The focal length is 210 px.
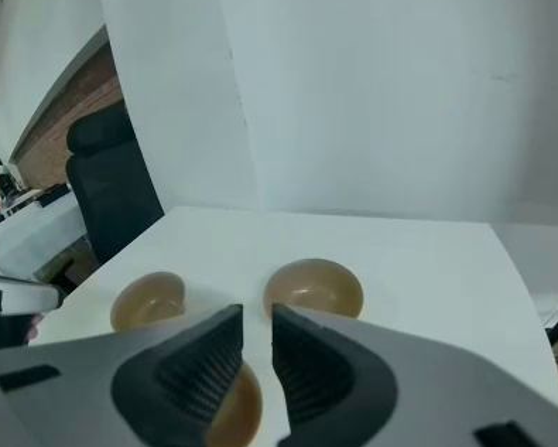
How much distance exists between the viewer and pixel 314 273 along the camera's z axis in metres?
0.285

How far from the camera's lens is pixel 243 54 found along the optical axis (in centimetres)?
35.9

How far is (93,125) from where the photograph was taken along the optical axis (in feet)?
1.960

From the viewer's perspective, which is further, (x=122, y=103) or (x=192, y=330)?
(x=122, y=103)

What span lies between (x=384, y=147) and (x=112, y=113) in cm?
92.6

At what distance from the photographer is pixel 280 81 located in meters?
0.482

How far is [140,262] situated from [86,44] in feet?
2.818

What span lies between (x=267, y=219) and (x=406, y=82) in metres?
0.449

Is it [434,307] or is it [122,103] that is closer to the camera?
[434,307]

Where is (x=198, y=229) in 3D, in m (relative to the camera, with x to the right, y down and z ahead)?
(-0.186, 0.017, 0.474)

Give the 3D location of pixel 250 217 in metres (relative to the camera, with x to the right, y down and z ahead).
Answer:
(-0.065, -0.014, 0.493)

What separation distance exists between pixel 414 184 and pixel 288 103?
1.294 feet

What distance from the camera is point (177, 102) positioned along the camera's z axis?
1.396 ft

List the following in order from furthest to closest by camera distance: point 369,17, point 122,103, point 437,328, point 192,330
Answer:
point 122,103, point 369,17, point 437,328, point 192,330

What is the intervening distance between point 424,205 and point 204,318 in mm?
632

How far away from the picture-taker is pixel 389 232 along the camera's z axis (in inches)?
15.04

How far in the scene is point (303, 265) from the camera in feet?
0.947

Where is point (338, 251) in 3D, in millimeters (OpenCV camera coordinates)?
(102, 48, 365)

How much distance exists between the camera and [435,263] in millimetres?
304

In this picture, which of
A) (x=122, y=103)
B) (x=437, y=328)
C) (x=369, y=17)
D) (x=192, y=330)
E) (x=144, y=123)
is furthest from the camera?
(x=122, y=103)

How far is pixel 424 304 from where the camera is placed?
254mm

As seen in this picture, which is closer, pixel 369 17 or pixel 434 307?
pixel 434 307

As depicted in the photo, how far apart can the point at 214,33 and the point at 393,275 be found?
532 mm
